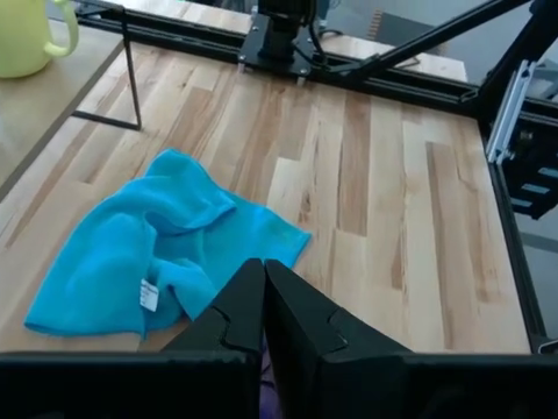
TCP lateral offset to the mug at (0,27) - Left 8.3 inches.
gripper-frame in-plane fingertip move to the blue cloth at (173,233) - Left 3.1 inches; down 4.4 inches.
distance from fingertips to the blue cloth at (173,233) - 12.7 inches.
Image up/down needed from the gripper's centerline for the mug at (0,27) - Up.
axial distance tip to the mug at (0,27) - 10.2 inches.
